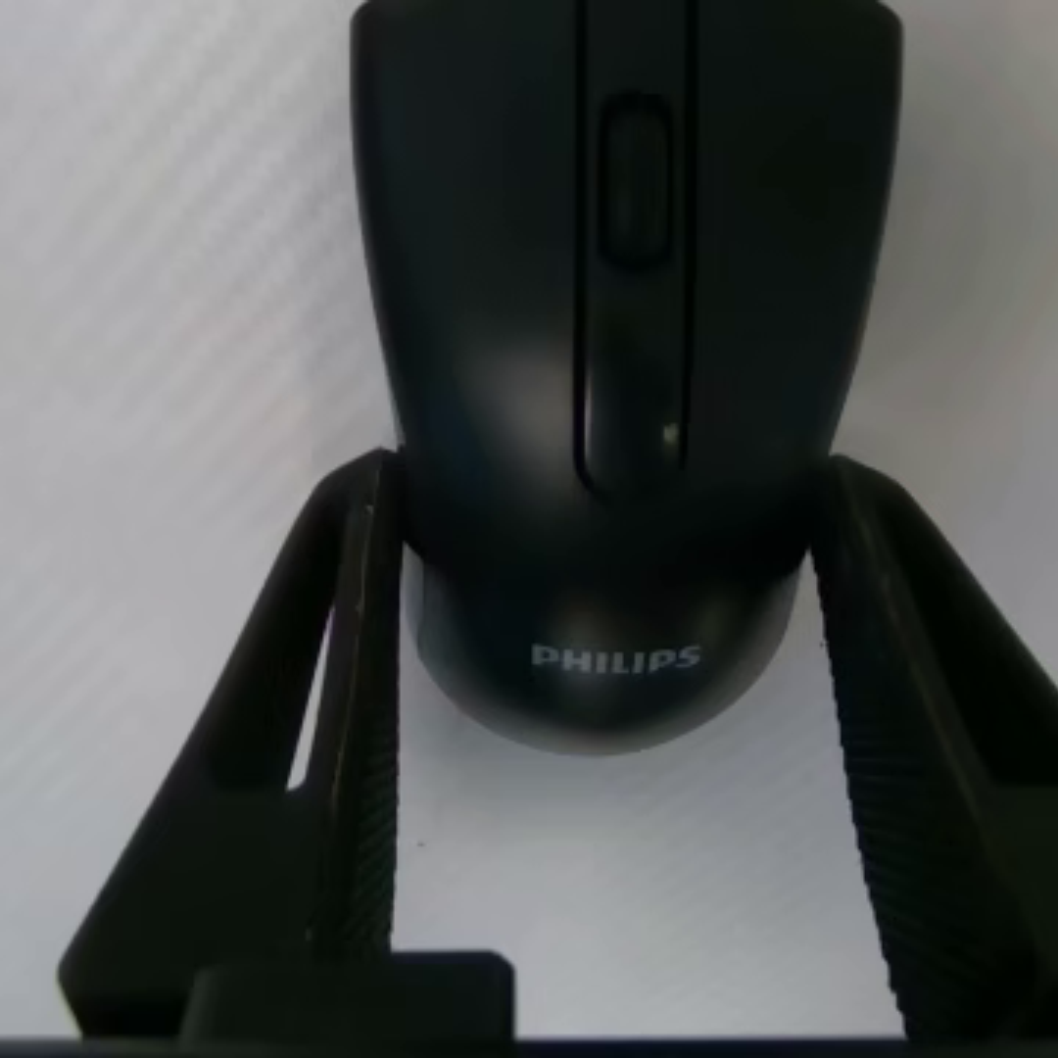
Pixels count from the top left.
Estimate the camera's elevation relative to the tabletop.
about 0.126 meters
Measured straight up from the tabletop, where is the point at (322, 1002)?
about 0.087 meters
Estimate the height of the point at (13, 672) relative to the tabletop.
about 0.000 meters
